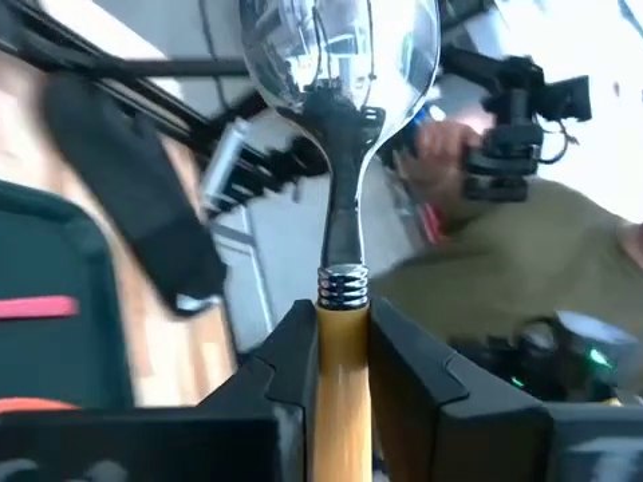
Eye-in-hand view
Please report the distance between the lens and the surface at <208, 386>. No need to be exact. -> Depth: 54 cm.
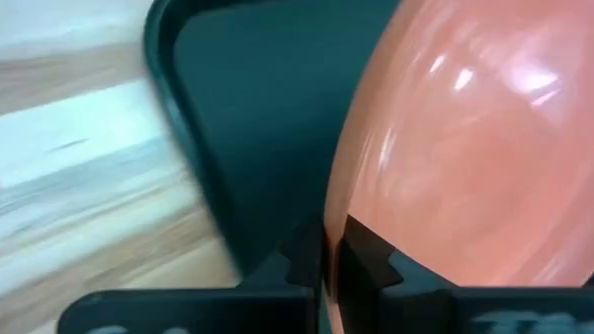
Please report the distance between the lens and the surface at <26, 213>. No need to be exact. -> Depth: 20 cm.
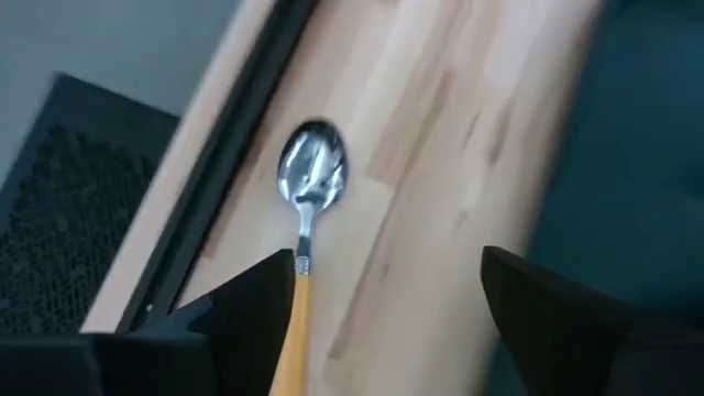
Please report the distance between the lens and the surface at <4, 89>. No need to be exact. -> Depth: 68 cm.
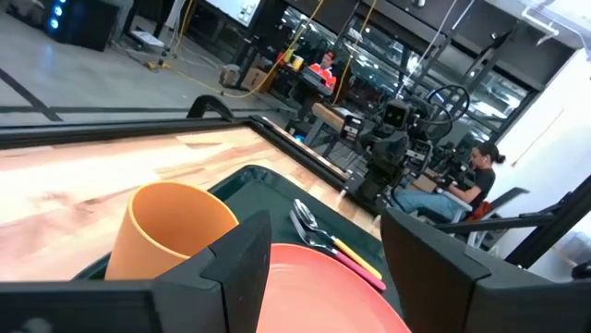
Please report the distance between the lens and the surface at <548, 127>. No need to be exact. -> Depth: 346 cm.
